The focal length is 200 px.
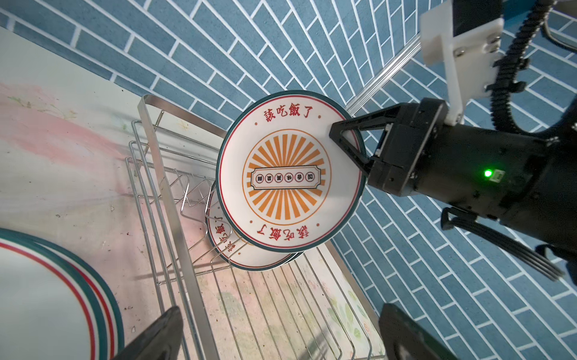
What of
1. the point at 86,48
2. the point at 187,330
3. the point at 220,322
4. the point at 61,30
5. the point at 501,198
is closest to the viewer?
the point at 501,198

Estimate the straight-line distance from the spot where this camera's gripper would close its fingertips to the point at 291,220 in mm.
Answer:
153

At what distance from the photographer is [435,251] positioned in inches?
23.82

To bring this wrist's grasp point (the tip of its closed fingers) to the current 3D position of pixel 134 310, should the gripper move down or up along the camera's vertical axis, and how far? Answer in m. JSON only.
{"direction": "down", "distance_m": 0.056}

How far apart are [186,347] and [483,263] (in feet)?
2.383

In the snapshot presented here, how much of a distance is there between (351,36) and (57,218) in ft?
2.373

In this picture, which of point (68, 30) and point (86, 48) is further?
point (86, 48)

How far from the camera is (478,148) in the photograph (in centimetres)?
13.5

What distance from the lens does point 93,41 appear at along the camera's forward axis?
35.7 centimetres

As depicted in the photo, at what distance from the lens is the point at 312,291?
45.1 cm

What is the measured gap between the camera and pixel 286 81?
59.6cm

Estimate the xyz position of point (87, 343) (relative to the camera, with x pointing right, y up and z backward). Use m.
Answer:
(-0.145, -0.102, -0.151)

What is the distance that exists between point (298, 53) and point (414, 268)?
68.2cm

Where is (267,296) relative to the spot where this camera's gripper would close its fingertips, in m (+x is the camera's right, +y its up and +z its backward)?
(-0.021, -0.110, -0.254)

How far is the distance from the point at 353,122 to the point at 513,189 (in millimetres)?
131

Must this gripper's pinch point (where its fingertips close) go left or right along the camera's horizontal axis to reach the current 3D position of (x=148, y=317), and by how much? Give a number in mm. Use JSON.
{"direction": "left", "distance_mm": 136}

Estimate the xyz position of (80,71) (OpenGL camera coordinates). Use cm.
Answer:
(-34.0, 20.1, -34.4)

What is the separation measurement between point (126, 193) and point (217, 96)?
14.10 inches

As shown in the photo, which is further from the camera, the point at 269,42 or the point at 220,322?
the point at 269,42

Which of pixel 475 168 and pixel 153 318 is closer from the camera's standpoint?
pixel 475 168

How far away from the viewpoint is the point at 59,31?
0.333 m

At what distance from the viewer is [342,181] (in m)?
0.227

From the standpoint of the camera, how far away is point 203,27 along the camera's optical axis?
1.348ft

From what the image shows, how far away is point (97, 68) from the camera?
15.24 inches

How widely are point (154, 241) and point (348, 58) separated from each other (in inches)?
27.60

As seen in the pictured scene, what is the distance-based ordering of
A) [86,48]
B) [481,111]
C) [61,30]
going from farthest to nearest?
[481,111], [86,48], [61,30]

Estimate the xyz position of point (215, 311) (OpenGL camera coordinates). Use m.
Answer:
(-0.086, -0.141, -0.266)
